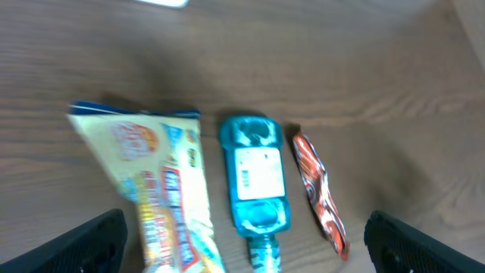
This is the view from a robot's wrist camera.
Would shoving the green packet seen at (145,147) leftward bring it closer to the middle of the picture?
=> no
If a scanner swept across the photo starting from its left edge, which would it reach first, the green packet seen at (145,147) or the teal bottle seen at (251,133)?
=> the green packet
